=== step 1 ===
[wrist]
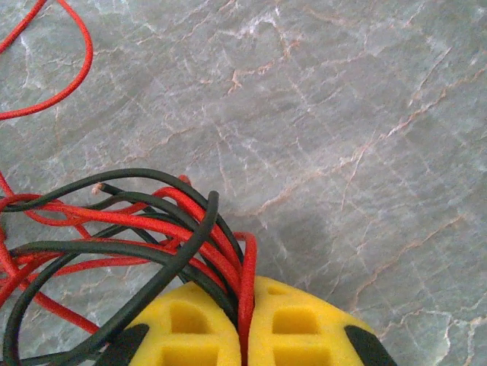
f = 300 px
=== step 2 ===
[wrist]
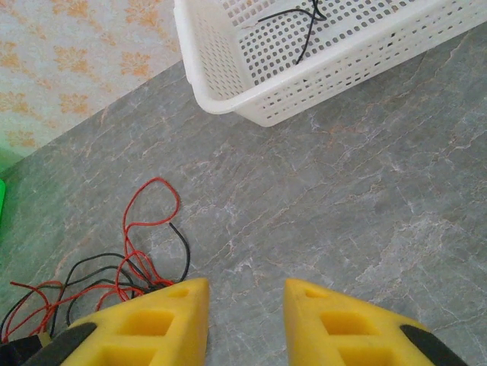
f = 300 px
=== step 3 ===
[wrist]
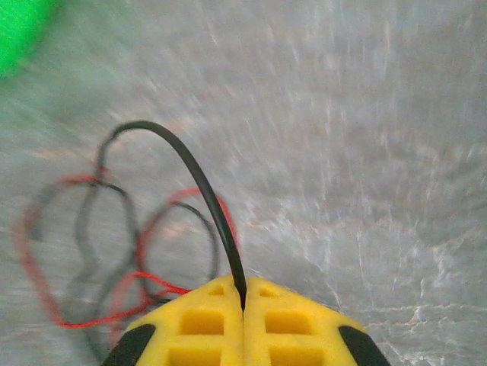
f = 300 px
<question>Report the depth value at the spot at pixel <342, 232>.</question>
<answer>23.0 centimeters</answer>
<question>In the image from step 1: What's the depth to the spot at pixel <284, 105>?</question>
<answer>15.2 centimeters</answer>
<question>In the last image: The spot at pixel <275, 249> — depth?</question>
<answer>23.5 centimeters</answer>
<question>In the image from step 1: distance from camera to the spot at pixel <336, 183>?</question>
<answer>14.1 centimeters</answer>
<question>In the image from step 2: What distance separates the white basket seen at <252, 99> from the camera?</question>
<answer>26.9 centimeters</answer>
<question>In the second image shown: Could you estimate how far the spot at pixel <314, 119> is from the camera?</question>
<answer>35.6 centimeters</answer>
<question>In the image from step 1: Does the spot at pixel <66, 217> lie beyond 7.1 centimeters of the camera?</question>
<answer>Yep</answer>
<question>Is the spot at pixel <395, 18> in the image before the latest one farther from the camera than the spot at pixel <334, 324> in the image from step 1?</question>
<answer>Yep</answer>
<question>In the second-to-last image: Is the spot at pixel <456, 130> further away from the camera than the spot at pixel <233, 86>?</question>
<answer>Nope</answer>
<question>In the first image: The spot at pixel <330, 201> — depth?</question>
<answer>14.0 centimeters</answer>
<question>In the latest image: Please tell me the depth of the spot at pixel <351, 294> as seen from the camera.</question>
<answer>21.6 centimeters</answer>
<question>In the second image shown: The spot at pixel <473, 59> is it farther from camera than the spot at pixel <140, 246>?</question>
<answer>Nope</answer>
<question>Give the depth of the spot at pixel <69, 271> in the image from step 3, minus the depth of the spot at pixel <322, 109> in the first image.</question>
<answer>11.3 centimeters</answer>
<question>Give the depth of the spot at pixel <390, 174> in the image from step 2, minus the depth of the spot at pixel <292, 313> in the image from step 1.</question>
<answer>22.6 centimeters</answer>
